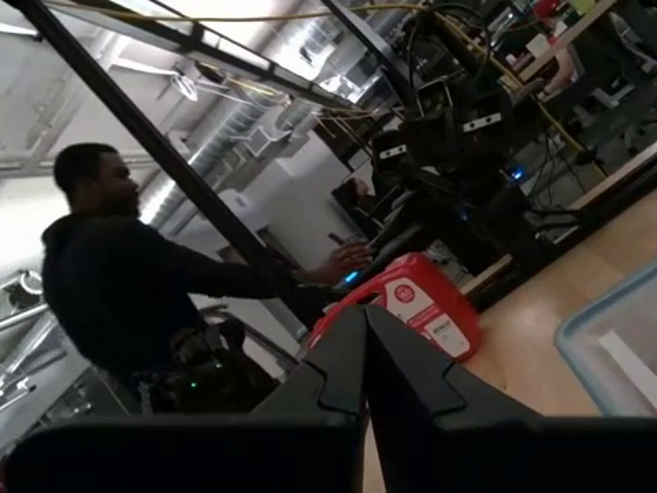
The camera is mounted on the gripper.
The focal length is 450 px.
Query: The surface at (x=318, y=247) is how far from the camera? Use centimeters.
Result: about 518.0 centimeters
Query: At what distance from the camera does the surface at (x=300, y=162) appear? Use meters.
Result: about 5.183 meters
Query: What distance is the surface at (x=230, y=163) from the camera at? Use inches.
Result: about 202.7 inches
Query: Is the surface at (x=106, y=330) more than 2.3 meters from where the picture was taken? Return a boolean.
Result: false
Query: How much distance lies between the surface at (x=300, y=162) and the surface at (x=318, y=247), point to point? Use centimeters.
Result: about 101.0 centimeters
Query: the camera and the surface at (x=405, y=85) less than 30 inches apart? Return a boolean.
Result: false
